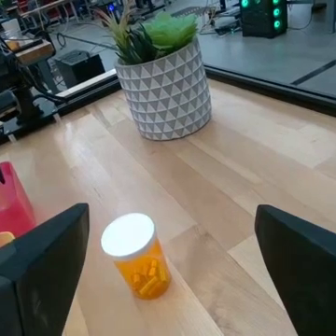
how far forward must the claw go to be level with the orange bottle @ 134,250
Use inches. 3.7 inches
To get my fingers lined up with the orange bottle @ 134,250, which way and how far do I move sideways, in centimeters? 2.0 centimeters to the left
